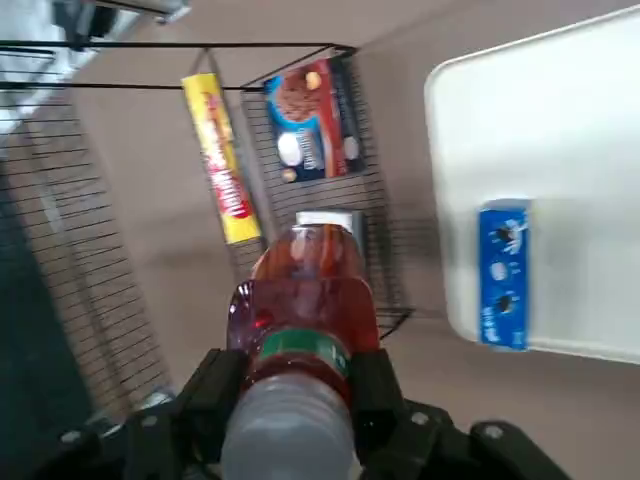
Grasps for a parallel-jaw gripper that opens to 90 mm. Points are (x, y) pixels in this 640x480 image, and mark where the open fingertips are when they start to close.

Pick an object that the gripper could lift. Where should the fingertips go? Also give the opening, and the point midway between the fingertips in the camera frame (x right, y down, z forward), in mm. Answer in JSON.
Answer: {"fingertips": [[475, 270], [542, 275]], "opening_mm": 77, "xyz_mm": [228, 36, 475]}

